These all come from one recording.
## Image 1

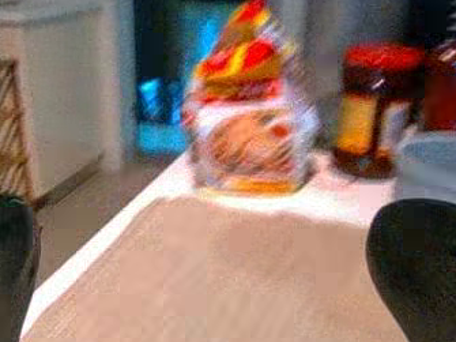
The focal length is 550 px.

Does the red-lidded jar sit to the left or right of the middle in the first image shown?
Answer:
right
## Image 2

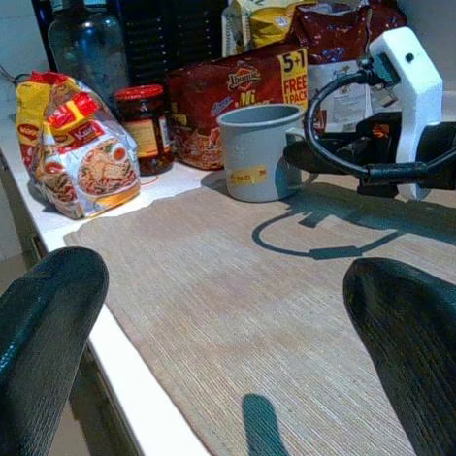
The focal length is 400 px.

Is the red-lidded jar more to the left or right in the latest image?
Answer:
left
